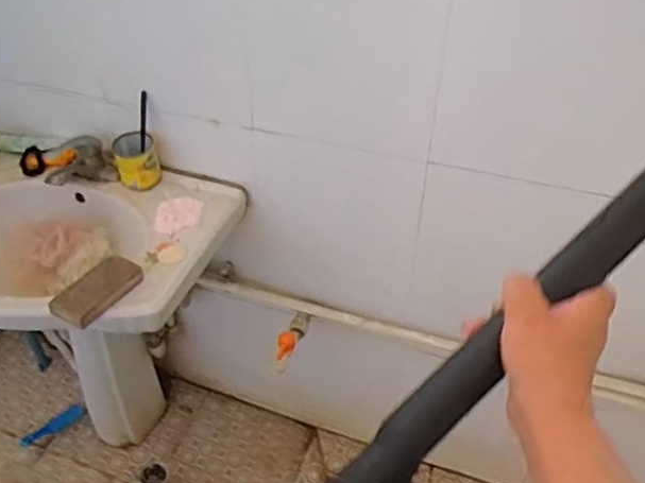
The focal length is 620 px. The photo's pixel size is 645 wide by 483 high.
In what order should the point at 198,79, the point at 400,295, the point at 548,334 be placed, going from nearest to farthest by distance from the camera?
the point at 548,334
the point at 198,79
the point at 400,295

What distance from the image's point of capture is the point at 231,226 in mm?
1159

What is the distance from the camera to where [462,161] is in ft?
3.361

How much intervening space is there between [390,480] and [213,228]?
0.773 m

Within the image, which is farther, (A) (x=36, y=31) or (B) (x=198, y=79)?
(A) (x=36, y=31)

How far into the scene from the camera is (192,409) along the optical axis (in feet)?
5.735

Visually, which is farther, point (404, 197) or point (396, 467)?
point (404, 197)

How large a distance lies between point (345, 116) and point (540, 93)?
30.5 centimetres

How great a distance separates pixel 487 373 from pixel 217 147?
84.2cm

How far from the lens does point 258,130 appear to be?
1.090 metres

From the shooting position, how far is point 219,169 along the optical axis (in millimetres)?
1187

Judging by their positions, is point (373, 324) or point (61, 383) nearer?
point (373, 324)

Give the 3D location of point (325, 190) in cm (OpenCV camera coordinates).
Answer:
(0.5, -9.5, 115.4)

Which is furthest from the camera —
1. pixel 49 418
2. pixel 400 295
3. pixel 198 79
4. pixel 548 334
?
pixel 49 418

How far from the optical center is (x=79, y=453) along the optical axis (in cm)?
165.1

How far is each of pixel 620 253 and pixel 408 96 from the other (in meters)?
0.572

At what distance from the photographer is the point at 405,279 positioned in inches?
47.04

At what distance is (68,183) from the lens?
119.7cm

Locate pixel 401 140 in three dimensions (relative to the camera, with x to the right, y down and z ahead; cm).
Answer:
(12.6, -16.4, 101.2)

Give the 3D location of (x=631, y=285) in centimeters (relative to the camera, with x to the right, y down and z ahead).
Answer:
(50.7, 7.1, 106.0)

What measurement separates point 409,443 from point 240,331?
138.8 centimetres

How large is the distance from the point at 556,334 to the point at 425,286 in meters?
0.797

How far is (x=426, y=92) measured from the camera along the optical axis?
92.6cm
